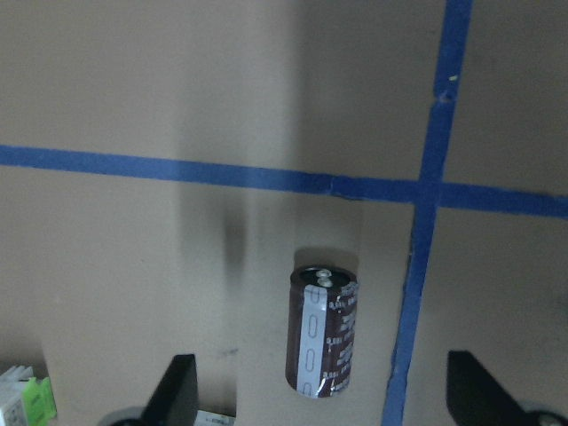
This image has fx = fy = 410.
Input: Distance of the spot near (323, 330) from the lens (centimetres)? Just the number.
Output: 16.8
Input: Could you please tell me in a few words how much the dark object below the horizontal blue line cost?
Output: Can't tell from the photo
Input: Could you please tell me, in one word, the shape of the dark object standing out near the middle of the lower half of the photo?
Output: Cylinder
Input: Checking: how far is the spot near (323, 330) from the surface at (511, 275) (centimetres)? Just the number.
Output: 9.0
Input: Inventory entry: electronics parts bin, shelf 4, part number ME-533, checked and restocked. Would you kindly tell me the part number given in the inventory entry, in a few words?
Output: ME-533
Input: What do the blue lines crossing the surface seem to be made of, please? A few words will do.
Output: Blue adhesive tape
